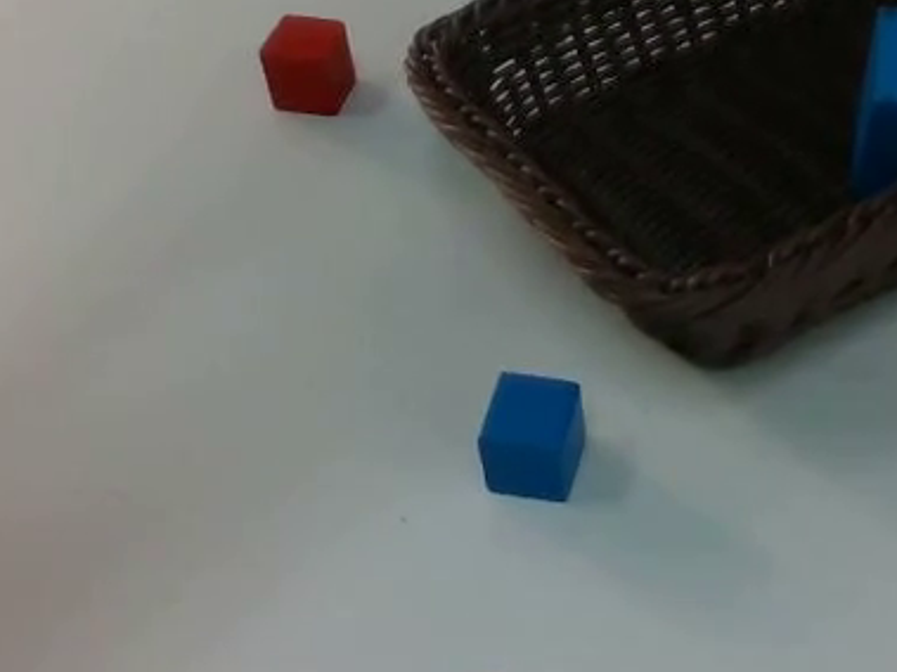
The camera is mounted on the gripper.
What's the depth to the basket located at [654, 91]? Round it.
60 cm
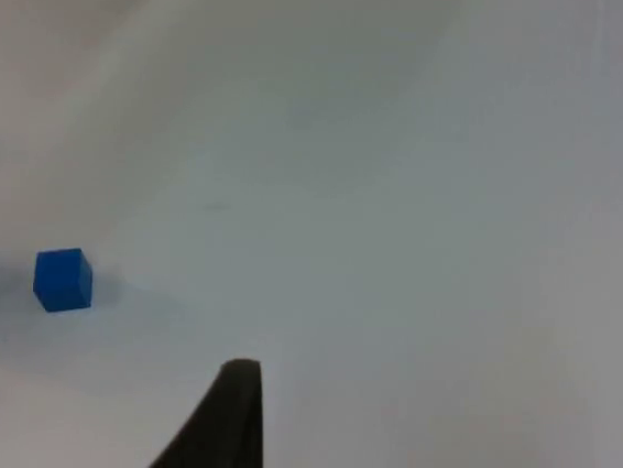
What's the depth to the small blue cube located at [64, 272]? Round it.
43 cm
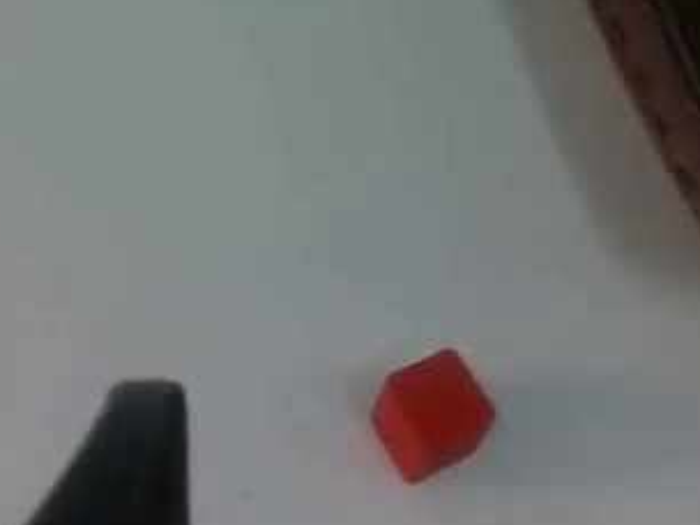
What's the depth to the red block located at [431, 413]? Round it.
47 cm
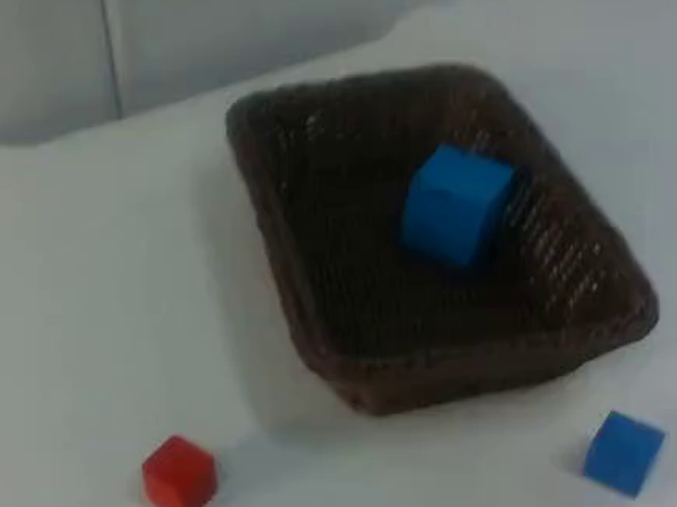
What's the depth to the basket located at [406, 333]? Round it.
58 cm
